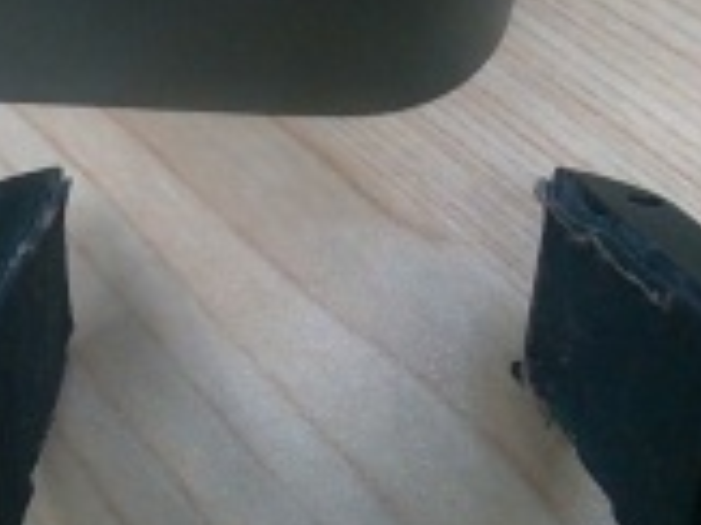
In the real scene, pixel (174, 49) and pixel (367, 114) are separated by 0.028m, point to point.
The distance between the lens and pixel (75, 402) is 0.103m.
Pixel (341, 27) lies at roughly 0.109m from the camera.
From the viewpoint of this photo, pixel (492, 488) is 0.106m away.
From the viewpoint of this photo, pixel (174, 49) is 0.111m away.
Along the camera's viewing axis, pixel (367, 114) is 0.125m out.
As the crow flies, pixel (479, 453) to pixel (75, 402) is 0.045m.
